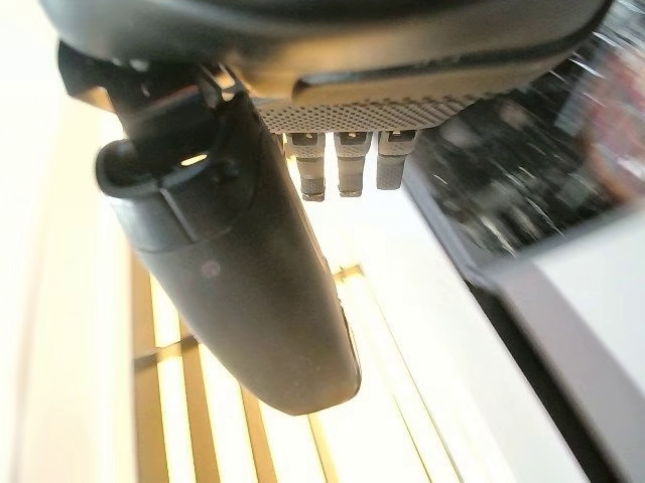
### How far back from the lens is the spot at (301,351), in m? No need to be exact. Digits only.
0.08

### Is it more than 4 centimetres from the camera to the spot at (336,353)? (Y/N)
Y

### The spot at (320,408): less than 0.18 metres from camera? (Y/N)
Y

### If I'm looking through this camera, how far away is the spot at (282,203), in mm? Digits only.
59

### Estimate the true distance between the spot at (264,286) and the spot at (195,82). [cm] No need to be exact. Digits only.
4

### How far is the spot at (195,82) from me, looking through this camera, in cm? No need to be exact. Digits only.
4

